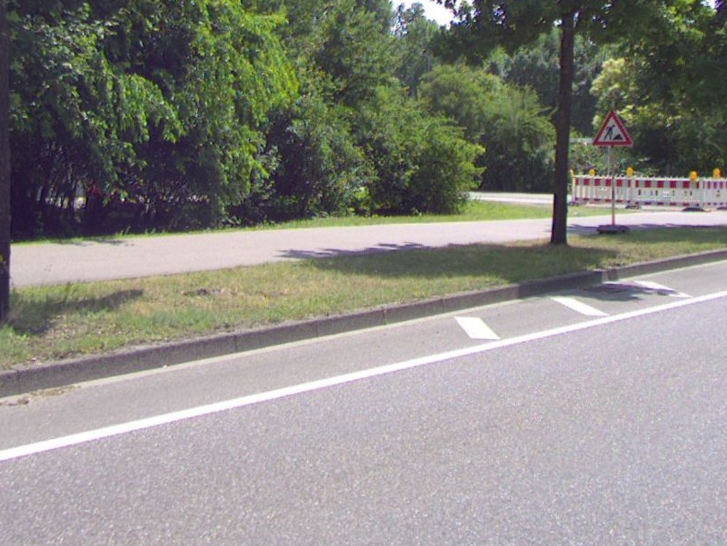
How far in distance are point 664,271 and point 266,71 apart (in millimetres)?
9171

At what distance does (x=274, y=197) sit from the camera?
2279 cm

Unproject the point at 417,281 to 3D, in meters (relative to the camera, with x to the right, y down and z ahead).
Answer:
(0.55, 0.08, 10.16)

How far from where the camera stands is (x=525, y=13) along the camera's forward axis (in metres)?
13.4

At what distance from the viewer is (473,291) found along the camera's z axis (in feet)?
32.8

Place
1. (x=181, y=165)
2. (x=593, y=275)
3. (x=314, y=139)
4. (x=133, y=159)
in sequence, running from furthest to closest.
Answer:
(x=314, y=139), (x=181, y=165), (x=133, y=159), (x=593, y=275)

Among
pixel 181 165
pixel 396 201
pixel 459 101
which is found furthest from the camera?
pixel 459 101

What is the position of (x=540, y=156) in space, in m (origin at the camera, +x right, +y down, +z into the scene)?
(9.27, -6.10, 50.26)

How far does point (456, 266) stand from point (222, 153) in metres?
8.98

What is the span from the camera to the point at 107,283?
9128 mm

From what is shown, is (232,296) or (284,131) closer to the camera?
(232,296)

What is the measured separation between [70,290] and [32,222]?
1175cm

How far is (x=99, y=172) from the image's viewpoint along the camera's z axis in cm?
1707

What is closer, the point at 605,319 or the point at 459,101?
the point at 605,319

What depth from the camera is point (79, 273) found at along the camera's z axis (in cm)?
971

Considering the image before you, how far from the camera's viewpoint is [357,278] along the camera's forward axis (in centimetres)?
1050

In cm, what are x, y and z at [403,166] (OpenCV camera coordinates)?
(105, -281, 2517)

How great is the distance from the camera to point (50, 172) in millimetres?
16931

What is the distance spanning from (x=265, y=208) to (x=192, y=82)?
577 centimetres

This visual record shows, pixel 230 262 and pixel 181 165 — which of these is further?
pixel 181 165

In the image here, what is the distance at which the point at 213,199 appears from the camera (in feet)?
60.6

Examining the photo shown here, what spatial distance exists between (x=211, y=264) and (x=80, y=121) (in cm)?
683

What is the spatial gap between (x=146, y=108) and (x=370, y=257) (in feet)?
13.8
